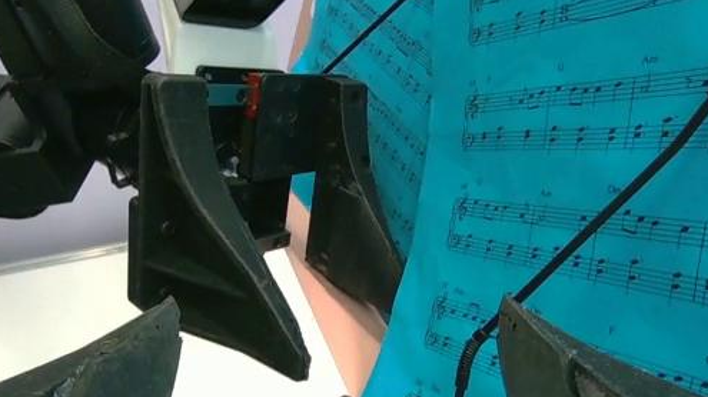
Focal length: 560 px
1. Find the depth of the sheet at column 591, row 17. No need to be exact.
About 7 inches.
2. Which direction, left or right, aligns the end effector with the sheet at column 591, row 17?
Right.
